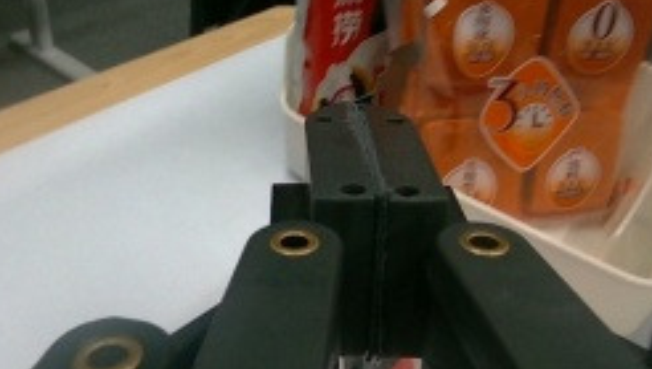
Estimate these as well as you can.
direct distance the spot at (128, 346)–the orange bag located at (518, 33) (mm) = 270
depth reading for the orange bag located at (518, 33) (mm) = 286
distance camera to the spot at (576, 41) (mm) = 295
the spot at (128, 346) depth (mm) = 61
